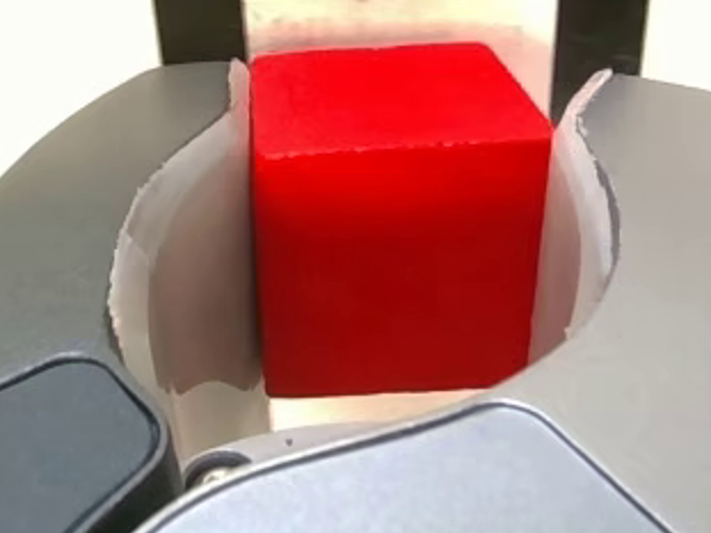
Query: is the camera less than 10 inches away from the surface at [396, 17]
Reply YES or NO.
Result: YES
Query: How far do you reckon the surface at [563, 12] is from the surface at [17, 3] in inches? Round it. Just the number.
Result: 4
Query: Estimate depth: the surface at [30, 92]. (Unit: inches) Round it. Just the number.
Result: 7
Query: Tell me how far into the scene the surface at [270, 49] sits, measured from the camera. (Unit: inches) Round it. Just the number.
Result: 7
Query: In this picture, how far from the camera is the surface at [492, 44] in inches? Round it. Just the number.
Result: 7
